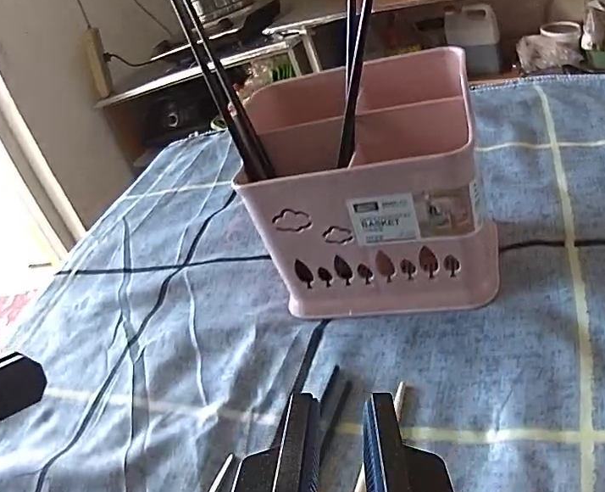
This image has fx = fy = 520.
Straight-line distance, the spot at (395, 360) to the pink basket at pixel (383, 220): 8.4 cm.
Seen from the camera, of the pink basket at pixel (383, 220) and the spot at (165, 79) the further one is the spot at (165, 79).
The direct distance between the spot at (351, 375) and the spot at (151, 117) works out to 160.9 cm.
The z-distance from the camera to the spot at (351, 375) is 30.6 cm.
From the look of it, the spot at (95, 97) is 157.5 cm from the camera.
The distance between the lens and the spot at (395, 360) is 30.4 cm.
